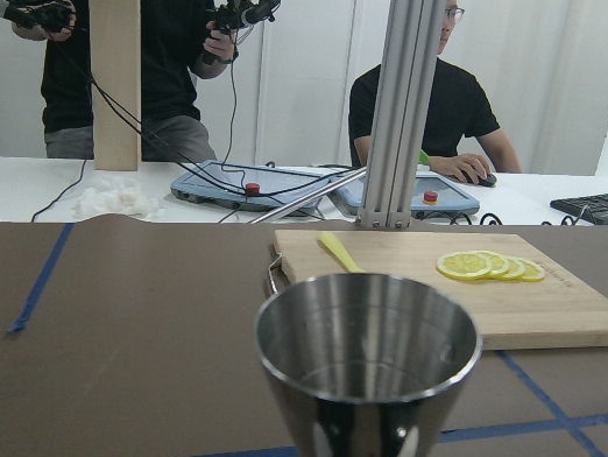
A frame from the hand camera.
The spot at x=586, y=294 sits 22.1 in from the camera.
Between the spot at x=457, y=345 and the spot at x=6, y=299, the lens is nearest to the spot at x=457, y=345.
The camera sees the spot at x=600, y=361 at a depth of 18.7 in.
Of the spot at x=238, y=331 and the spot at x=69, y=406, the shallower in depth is the spot at x=69, y=406.
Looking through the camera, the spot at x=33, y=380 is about 15.3 in away.
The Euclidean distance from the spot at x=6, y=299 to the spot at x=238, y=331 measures 8.3 in.
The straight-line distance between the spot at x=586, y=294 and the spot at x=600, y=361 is 4.1 in.
